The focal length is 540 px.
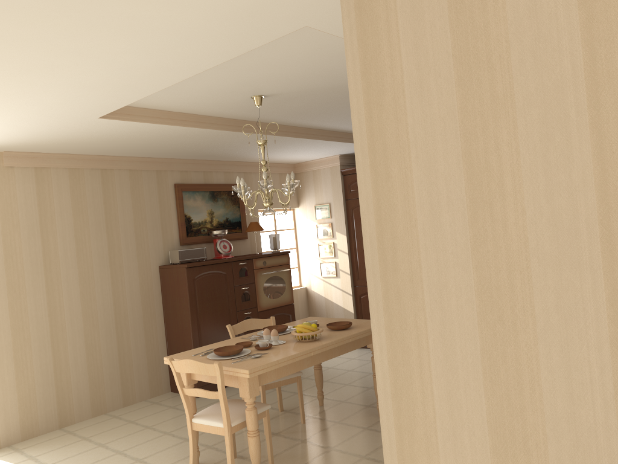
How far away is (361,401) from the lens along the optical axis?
4799 mm

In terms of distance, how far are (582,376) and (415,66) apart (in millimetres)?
927

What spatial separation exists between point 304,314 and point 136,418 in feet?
9.58

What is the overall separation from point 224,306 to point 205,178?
154 centimetres

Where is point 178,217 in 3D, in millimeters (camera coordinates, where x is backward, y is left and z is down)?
(-5899, 1440, -156)

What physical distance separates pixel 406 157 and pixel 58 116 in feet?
9.56

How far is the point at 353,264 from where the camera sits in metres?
6.87

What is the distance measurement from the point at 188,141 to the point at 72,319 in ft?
6.48

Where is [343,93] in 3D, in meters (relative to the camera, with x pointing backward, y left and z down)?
(-4.15, -0.26, -1.07)

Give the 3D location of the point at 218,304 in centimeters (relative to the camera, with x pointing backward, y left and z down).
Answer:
(-565, 96, 77)

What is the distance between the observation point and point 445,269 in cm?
151

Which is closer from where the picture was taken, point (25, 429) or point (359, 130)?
point (359, 130)

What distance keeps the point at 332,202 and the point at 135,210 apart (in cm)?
256

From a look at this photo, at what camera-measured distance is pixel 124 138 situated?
4.57 meters

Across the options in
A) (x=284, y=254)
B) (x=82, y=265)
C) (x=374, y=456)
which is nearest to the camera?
(x=374, y=456)

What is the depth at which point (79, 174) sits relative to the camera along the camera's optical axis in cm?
513

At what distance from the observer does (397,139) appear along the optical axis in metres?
1.59

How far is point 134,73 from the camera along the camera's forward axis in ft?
9.47

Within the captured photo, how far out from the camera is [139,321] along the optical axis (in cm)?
549

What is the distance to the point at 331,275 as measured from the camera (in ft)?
23.2

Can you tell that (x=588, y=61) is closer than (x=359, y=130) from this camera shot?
Yes

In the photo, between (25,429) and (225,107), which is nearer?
(225,107)

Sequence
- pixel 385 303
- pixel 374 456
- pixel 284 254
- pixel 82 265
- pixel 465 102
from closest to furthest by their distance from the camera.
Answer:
pixel 465 102 < pixel 385 303 < pixel 374 456 < pixel 82 265 < pixel 284 254
